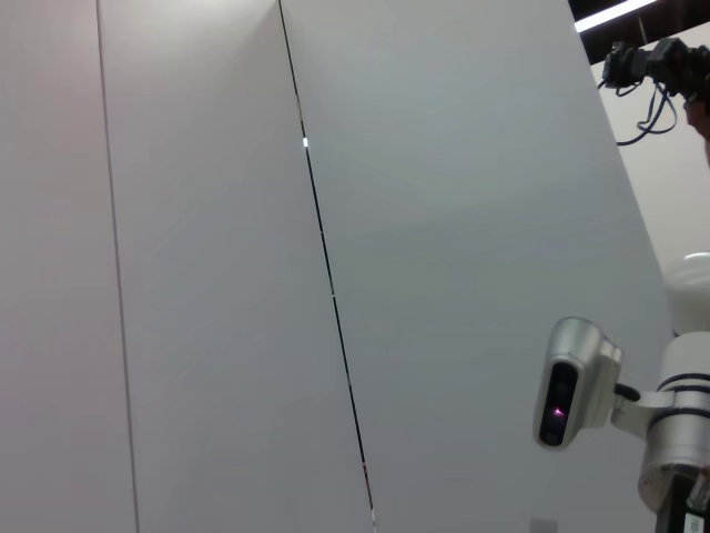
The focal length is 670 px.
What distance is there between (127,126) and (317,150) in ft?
1.352

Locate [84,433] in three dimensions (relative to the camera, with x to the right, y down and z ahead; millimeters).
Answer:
(-186, 116, 483)

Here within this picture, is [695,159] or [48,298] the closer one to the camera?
[48,298]

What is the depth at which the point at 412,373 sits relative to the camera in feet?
2.884

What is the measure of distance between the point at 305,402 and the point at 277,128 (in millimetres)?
395

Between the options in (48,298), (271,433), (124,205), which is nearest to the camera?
(48,298)

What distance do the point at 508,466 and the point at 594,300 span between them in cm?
22.2

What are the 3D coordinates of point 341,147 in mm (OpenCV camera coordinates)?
(-10, -182, 1005)

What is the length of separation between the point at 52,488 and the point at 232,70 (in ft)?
1.961

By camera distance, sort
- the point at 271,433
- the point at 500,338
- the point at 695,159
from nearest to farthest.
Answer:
the point at 271,433 → the point at 500,338 → the point at 695,159

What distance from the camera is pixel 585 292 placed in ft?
2.668

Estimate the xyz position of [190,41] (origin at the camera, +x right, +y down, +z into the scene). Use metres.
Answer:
(-0.187, -0.271, 0.808)

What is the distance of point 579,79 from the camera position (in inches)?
34.66

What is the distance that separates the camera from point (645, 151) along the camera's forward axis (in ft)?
8.249

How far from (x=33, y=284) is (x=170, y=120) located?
291 mm

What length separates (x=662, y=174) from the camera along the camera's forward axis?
8.149ft

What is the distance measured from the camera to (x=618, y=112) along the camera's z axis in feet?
8.332

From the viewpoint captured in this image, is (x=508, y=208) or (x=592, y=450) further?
(x=508, y=208)

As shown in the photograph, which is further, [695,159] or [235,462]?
[695,159]

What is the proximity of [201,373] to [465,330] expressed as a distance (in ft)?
1.216

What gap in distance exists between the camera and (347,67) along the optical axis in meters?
1.034

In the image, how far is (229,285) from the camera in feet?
2.351

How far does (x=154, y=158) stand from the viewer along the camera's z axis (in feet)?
2.185
